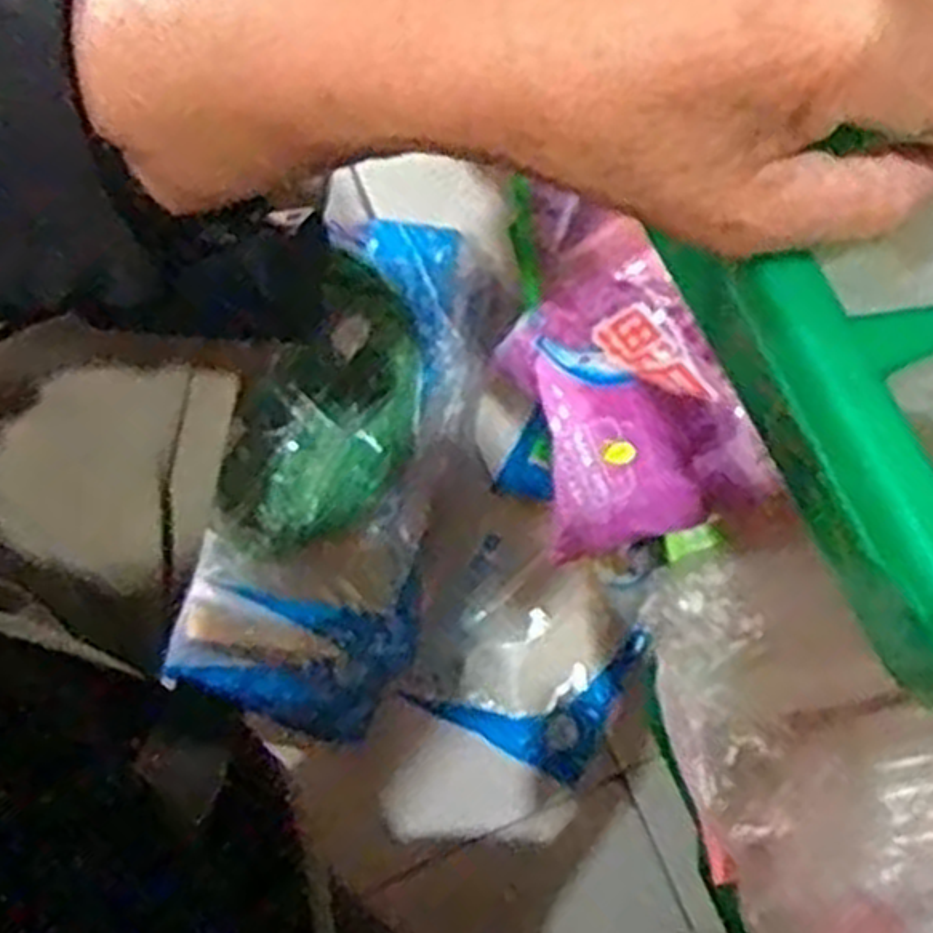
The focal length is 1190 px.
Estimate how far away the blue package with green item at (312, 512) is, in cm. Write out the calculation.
Edge pixels: (424, 223), (276, 733)
Physical size ≈ 39.3 cm
Size in the image = sqrt((424 - 276)^2 + (733 - 223)^2) = 531 px
Depth = focal length * physical size / size in the image = 1190 * 39.3 / 531 = 88.1 cm
